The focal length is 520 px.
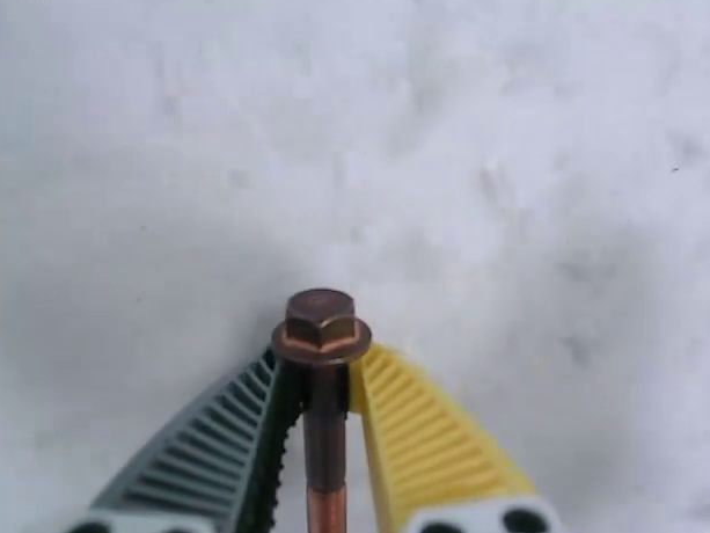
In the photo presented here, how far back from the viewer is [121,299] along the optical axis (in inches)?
5.28

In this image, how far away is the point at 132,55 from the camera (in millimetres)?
116

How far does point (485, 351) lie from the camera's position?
13.9 centimetres

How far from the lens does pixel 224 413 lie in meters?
0.095

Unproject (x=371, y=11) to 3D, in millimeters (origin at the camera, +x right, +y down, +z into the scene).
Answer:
(3, -55, 113)

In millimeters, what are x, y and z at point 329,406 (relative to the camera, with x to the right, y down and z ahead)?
(-5, 30, 112)

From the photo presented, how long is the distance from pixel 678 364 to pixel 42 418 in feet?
0.570

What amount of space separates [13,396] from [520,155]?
0.146 metres

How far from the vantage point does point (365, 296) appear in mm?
134

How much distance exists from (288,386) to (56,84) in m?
0.085

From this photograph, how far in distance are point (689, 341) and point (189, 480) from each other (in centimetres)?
12.9

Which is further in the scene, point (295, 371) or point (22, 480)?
point (22, 480)

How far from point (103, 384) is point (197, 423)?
2.43 inches

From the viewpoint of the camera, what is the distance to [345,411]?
115mm

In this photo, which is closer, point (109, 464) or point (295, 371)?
point (295, 371)

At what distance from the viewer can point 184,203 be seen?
0.127m

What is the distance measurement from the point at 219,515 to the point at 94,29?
0.337 feet

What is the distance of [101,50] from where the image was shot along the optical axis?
0.379ft

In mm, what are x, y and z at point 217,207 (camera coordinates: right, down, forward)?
(-34, -14, 127)

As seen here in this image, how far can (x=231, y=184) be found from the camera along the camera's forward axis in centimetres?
12.5
